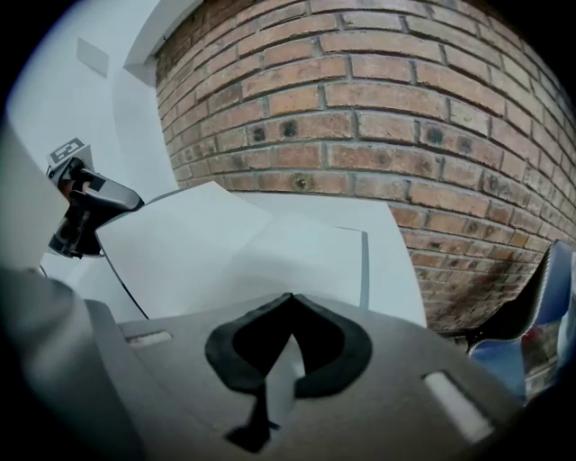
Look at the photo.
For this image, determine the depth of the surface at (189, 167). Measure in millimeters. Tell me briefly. The camera is separated from the surface at (189, 167) by 433 millimeters.
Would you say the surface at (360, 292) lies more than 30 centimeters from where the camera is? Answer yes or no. no
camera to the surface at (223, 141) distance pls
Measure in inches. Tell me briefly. From the viewpoint of this photo, the surface at (223, 141) is 12.9 inches away.
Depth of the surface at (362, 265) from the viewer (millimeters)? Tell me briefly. Relative to the camera, the surface at (362, 265) sits at a depth of 137 millimeters.
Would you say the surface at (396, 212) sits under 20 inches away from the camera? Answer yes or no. yes
